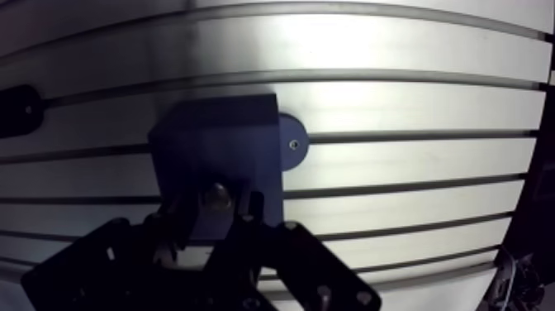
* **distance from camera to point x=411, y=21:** 20 centimetres
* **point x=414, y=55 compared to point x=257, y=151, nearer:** point x=257, y=151
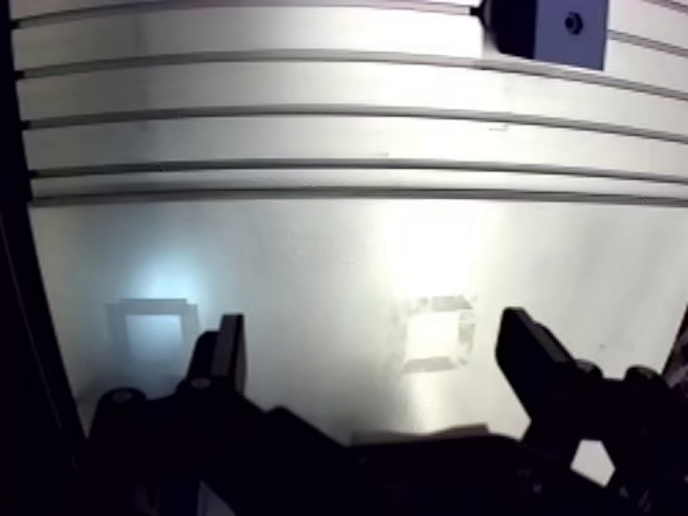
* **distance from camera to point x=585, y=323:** 59 centimetres
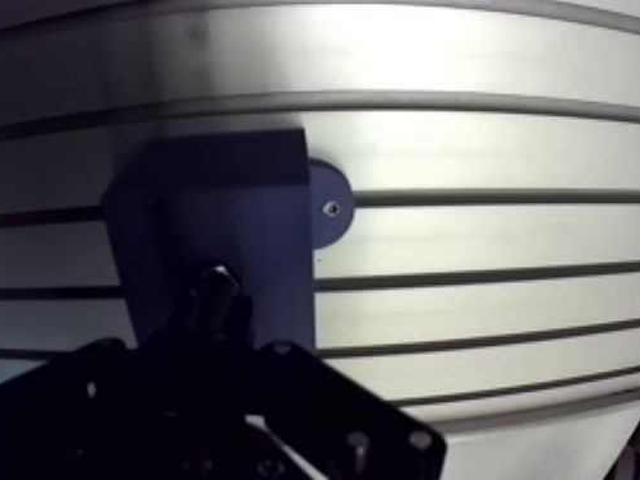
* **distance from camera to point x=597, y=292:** 28 centimetres
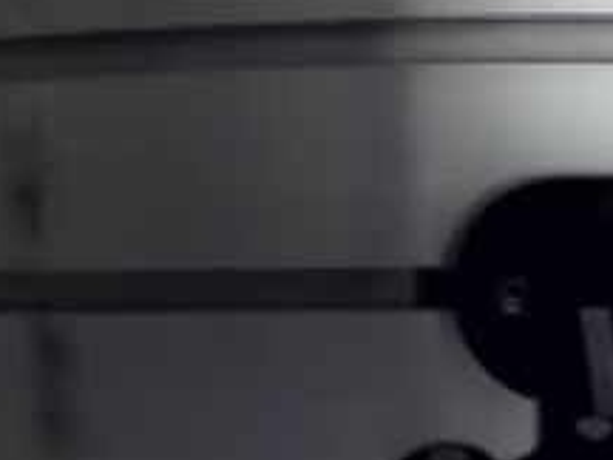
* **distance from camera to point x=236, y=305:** 23 centimetres
